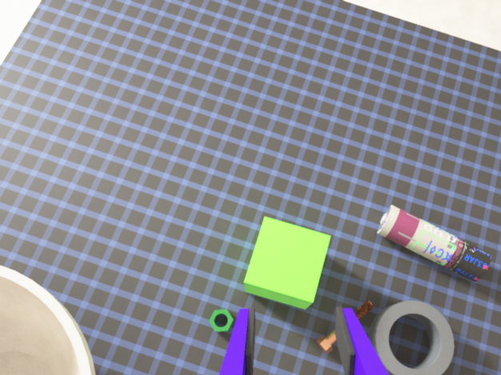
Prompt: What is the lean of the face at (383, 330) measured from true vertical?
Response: 90°

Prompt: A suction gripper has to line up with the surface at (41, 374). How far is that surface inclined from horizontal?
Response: 0°

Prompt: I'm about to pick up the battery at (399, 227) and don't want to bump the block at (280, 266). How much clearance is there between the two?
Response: 38mm

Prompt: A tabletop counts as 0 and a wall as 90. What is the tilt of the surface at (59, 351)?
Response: 52°

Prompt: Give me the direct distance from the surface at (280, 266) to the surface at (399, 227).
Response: 85mm

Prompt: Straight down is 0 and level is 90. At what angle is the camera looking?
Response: 21°

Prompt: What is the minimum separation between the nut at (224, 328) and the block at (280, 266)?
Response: 16mm

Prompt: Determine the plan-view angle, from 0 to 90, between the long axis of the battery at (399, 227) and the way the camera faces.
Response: 61°

